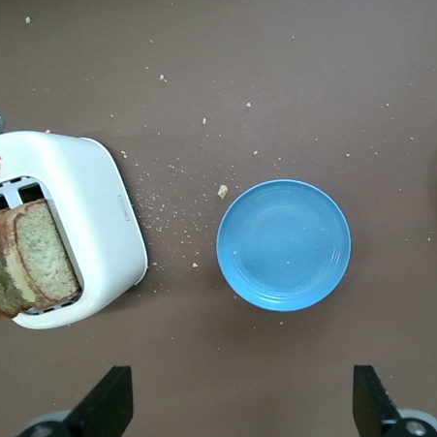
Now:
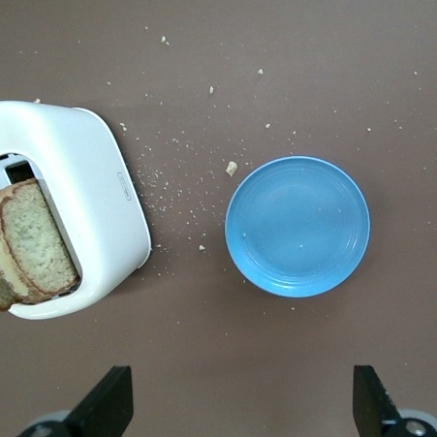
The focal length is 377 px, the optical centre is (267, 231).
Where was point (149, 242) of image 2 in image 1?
[146, 260]
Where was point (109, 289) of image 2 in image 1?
[108, 301]
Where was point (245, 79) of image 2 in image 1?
[235, 112]
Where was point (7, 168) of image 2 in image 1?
[19, 189]
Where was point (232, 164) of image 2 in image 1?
[223, 187]
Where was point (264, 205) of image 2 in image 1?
[252, 225]
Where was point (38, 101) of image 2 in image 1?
[48, 131]
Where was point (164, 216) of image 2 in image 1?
[160, 236]
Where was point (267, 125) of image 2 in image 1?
[255, 152]
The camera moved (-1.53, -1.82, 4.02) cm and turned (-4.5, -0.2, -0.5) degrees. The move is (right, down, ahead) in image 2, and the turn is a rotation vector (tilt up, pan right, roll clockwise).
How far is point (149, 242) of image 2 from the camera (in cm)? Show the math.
Same point in image 1: (146, 260)
Lens distortion: small
Corrected for the turn = (146, 260) rotated by (4.5, 0.2, 0.5) degrees = (148, 229)
Shift in y = 229 - 242 = -13 px
Pixels from centre = 229 - 231 = -2 px
Depth = (focal length * move down - pixels from centre * move ahead) / shift = (377 * (-1.82) - (-2) * 4.02) / (-13) = (-686.14 - (-8.04)) / (-13) = -678.1 / (-13) = 52.2 cm
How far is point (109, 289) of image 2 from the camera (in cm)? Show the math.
Same point in image 1: (108, 301)
Lens distortion: small
Corrected for the turn = (108, 301) rotated by (4.5, 0.2, 0.5) degrees = (111, 269)
Shift in y = 269 - 289 = -20 px
Pixels from centre = 269 - 231 = 38 px
Depth = (focal length * move down - pixels from centre * move ahead) / shift = (377 * (-1.82) - 38 * 4.02) / (-20) = (-686.14 - 152.76) / (-20) = -838.9 / (-20) = 41.9 cm
